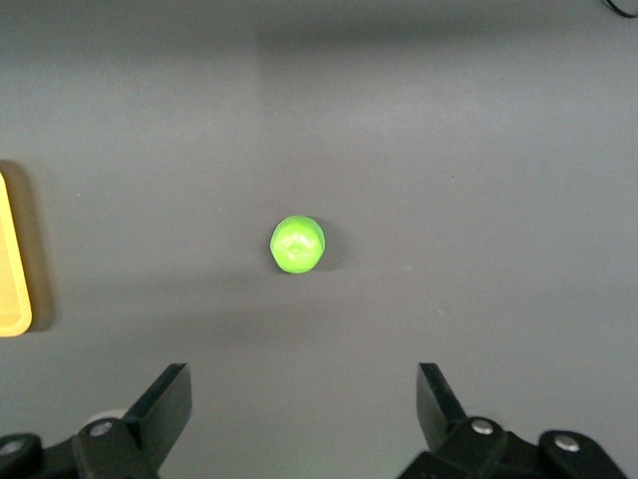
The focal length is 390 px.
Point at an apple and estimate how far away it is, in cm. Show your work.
Pixel: (297, 245)
Edges: (297, 216), (297, 273)
Size in the image = 273 - 216 = 57 px
Physical size ≈ 7.8 cm
Distance = focal length · physical size / size in the image = 390 · 7.8 / 57 = 53.4 cm
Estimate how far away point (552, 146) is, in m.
0.540
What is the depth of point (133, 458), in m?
0.087
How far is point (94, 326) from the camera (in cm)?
59.7
